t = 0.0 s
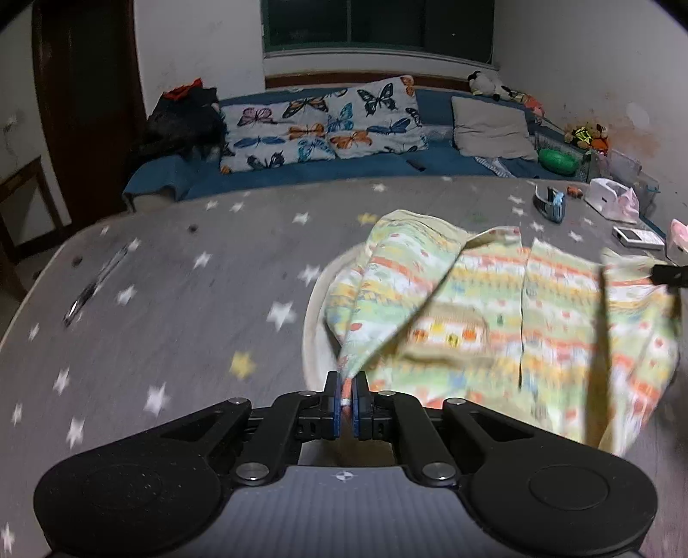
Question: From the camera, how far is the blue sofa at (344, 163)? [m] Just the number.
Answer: 1.50

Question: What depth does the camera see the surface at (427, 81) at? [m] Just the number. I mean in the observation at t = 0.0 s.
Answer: 1.88

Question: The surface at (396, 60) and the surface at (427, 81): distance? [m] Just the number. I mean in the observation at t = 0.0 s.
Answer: 0.35

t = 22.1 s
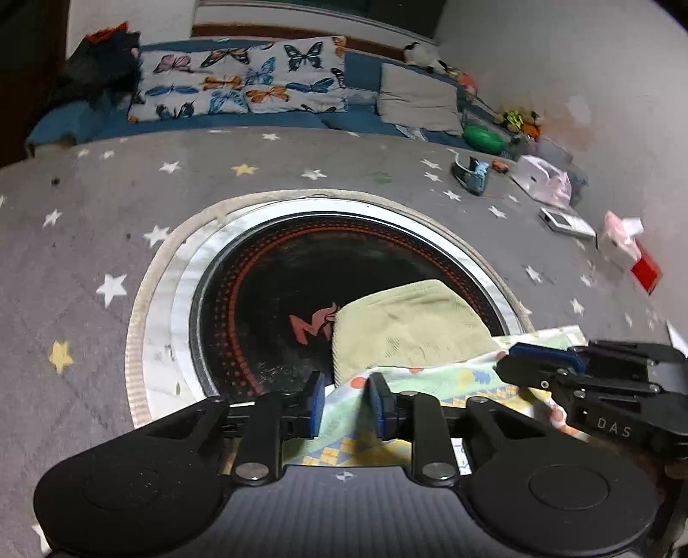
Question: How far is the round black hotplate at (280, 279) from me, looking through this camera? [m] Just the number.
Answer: 0.22

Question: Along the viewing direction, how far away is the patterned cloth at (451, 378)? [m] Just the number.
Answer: 0.17

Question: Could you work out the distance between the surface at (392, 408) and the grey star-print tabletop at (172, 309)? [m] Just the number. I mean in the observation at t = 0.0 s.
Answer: 0.26

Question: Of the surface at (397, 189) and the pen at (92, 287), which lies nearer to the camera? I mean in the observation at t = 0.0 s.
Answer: pen at (92, 287)

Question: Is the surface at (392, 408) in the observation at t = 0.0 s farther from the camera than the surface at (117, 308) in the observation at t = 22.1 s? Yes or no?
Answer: No.

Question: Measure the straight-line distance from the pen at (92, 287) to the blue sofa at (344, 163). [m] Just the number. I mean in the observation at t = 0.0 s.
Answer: 1.41

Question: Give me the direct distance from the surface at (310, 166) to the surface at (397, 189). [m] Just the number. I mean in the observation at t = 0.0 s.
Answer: 1.14

